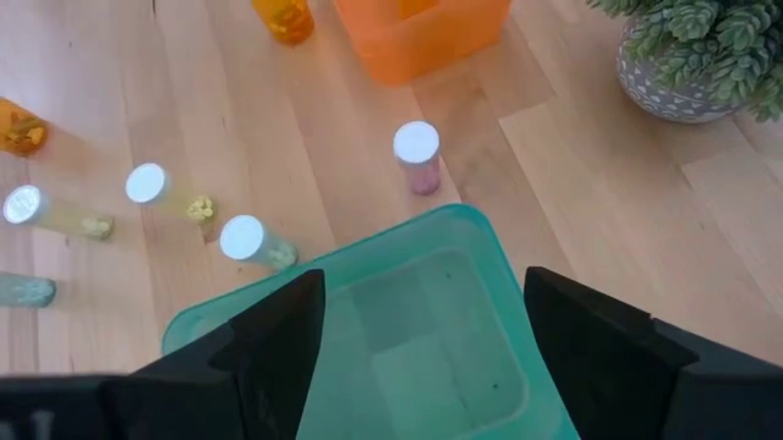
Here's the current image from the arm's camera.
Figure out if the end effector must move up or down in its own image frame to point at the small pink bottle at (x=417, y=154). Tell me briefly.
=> It has to go up to point at the small pink bottle at (x=417, y=154).
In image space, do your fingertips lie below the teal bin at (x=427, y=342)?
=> No.
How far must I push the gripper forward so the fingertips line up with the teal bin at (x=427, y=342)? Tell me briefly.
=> Approx. 11.5 cm.
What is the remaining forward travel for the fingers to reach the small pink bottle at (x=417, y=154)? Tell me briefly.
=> Roughly 12.8 cm ahead of the tips.
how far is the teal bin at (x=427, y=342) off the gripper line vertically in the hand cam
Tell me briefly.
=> 10.8 cm down relative to the gripper axis.
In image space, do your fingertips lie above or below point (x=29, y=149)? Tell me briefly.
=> The fingertips appear below point (x=29, y=149) in the picture.
